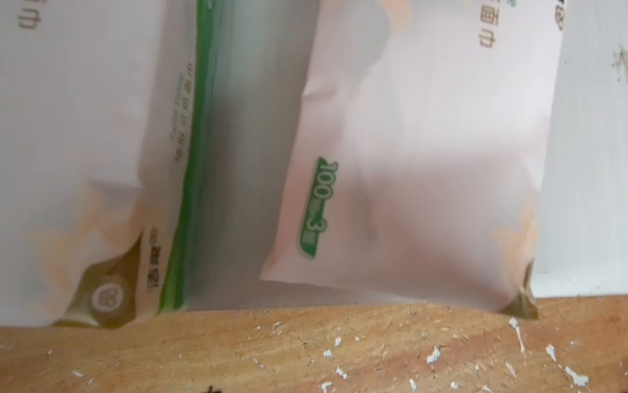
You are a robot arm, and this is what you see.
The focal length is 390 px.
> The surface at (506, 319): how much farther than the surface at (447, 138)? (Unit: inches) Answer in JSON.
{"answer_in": 4.0}
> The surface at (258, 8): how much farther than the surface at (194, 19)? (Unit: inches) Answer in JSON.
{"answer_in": 1.2}
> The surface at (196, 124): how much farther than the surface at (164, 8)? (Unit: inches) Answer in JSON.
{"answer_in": 1.0}
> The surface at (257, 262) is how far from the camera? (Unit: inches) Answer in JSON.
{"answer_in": 6.8}
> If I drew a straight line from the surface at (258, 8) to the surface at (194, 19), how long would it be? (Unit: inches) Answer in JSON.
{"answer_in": 1.6}
